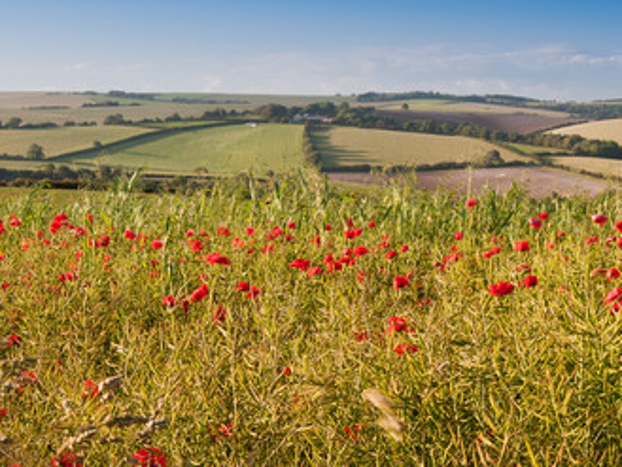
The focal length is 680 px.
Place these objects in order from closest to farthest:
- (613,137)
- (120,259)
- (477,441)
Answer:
(477,441) → (120,259) → (613,137)

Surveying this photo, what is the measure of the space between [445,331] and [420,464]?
708 millimetres

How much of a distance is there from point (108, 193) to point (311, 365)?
705cm

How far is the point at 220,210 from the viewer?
31.8 feet

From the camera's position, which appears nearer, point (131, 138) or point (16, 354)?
point (16, 354)

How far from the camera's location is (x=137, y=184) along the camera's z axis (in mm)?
9279

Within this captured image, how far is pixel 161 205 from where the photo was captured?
936 cm

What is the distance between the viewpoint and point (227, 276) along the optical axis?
15.5ft

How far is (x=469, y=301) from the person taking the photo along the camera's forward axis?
3.80 meters

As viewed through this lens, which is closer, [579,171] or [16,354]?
[16,354]

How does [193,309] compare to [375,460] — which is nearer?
[375,460]

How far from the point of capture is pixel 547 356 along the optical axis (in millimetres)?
2560

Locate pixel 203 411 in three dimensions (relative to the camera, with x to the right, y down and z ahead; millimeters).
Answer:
(-386, 645, 2497)

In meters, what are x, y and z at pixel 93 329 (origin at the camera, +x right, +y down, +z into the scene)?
(-1.36, 0.61, 4.41)

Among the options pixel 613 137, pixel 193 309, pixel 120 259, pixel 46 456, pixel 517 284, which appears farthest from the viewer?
pixel 613 137

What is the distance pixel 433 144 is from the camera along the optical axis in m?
56.5

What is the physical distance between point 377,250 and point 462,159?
180 inches

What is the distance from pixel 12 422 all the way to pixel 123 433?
25.6 inches

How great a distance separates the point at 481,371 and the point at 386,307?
2238 mm

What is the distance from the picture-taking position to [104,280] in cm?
506

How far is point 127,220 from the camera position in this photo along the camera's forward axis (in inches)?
330

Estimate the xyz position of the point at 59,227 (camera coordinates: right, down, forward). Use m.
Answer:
(-2.40, -0.05, 6.74)

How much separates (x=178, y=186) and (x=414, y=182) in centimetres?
334
